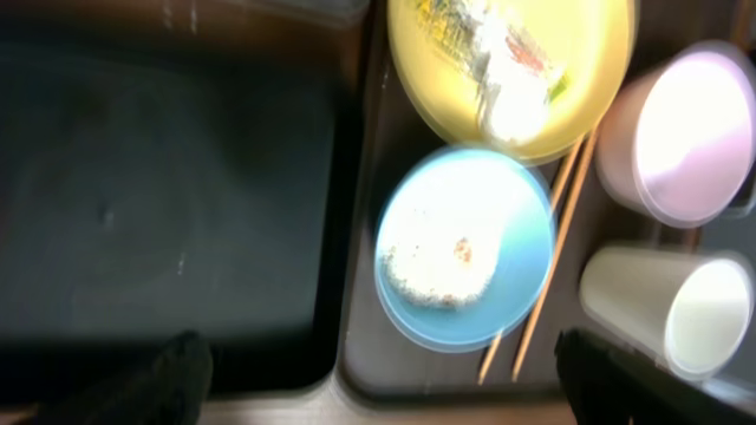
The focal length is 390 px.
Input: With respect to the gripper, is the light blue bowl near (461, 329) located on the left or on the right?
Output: right
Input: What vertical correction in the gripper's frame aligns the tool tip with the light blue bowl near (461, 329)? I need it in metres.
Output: 0.116 metres down
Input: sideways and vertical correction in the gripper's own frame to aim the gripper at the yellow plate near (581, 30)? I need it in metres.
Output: 0.149 metres to the right; 0.070 metres up
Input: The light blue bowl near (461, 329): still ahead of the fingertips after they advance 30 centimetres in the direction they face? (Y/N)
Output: N
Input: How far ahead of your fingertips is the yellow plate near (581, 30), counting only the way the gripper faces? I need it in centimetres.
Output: 24.2 centimetres
